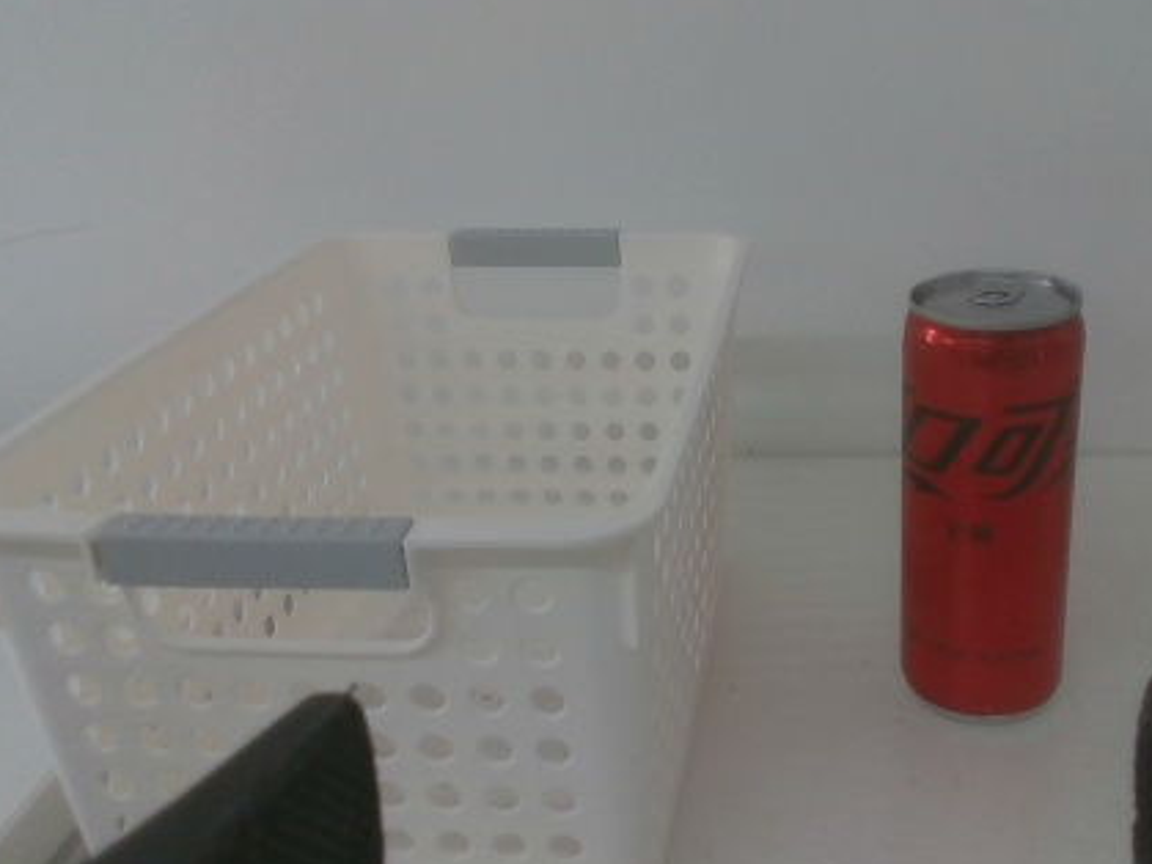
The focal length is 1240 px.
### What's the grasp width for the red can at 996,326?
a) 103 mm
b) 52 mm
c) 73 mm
b)

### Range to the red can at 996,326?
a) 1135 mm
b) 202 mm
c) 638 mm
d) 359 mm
d)

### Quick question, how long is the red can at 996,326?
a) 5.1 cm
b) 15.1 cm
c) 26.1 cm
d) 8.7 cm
b)

